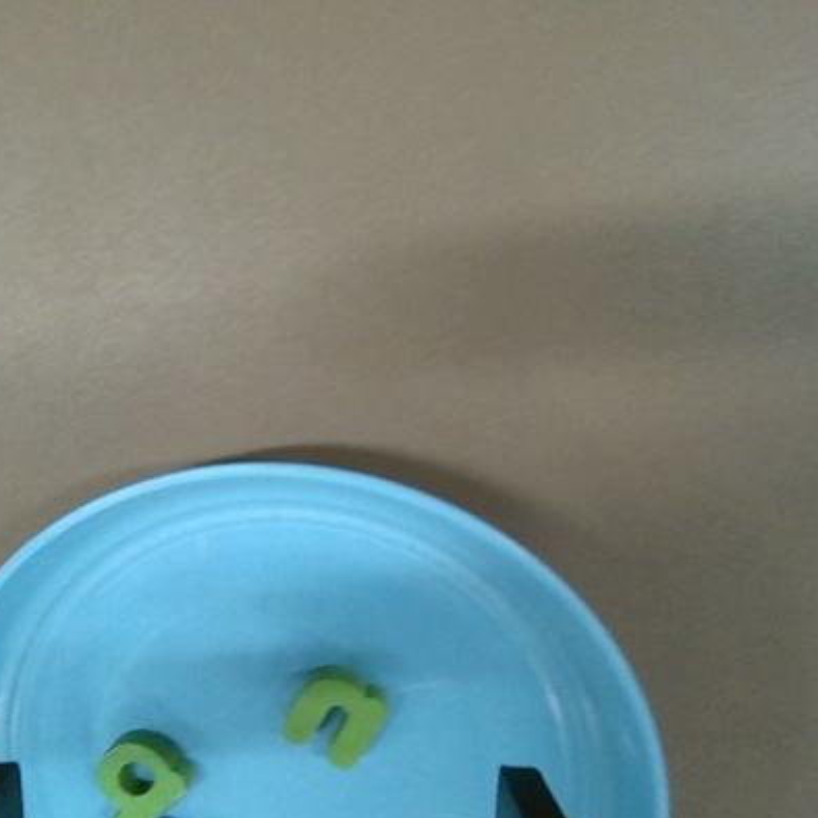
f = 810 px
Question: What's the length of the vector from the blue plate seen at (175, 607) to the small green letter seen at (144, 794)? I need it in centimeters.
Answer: Around 5.7 cm.

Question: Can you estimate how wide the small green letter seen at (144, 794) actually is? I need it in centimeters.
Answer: That'd be about 2.6 cm.

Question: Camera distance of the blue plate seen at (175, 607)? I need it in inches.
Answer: It's about 8.9 in away.

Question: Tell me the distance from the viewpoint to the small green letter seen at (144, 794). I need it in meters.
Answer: Its depth is about 0.234 m.

